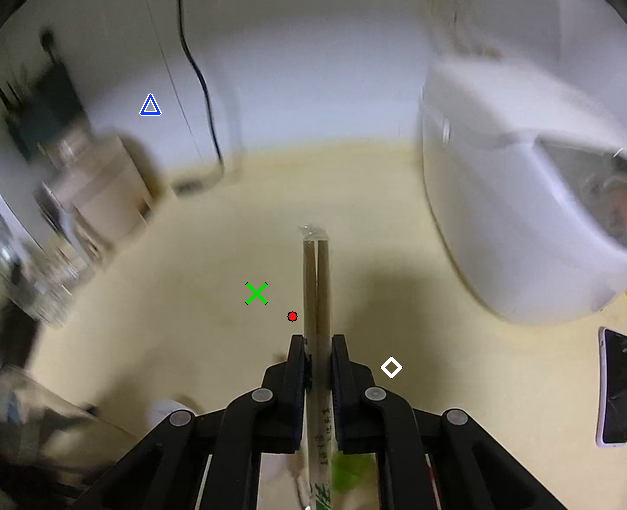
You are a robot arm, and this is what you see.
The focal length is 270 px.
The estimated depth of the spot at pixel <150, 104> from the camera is 0.362 m.
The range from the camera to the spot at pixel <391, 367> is 0.218 m.
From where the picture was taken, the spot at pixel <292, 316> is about 0.272 m away.
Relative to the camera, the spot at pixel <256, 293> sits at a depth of 0.298 m.
